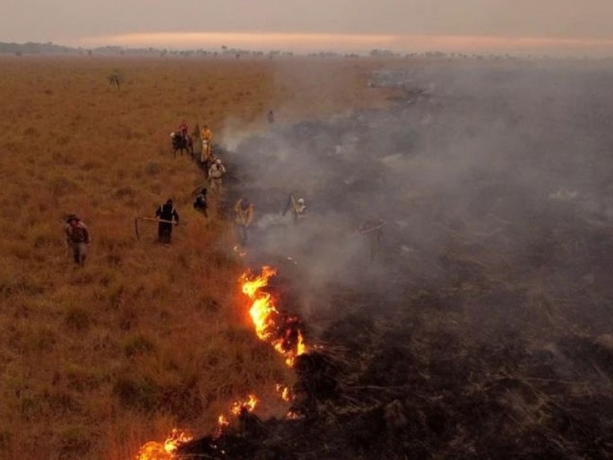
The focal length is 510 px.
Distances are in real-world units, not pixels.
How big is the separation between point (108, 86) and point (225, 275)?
3974 centimetres

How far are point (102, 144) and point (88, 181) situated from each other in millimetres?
5550

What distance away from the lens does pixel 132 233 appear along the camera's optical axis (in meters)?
13.5

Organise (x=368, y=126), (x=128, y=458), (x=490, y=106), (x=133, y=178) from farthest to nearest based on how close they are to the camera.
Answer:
(x=490, y=106), (x=368, y=126), (x=133, y=178), (x=128, y=458)

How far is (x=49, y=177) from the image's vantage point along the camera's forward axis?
57.4 ft

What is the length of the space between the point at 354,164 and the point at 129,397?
16.5 metres

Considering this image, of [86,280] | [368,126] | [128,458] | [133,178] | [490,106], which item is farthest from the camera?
[490,106]

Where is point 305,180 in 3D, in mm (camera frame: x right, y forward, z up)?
(-45, 19641, 1909)

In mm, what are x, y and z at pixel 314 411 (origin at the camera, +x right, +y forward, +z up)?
(124, 7511, -2685)

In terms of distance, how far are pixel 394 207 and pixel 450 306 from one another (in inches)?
269

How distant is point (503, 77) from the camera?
245 ft

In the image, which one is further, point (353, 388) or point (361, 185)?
point (361, 185)

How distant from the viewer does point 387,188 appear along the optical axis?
19037 mm

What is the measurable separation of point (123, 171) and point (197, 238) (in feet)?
24.5

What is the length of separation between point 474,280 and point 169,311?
686 cm

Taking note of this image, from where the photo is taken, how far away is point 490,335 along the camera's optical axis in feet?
31.0

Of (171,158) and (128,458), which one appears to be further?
(171,158)

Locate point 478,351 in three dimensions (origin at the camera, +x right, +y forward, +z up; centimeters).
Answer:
(303, 892, -214)

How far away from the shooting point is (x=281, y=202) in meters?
17.0

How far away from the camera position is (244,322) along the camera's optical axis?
9.61 m

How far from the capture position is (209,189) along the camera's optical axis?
17.6 meters

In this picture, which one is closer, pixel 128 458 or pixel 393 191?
pixel 128 458

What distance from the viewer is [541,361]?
28.5 ft
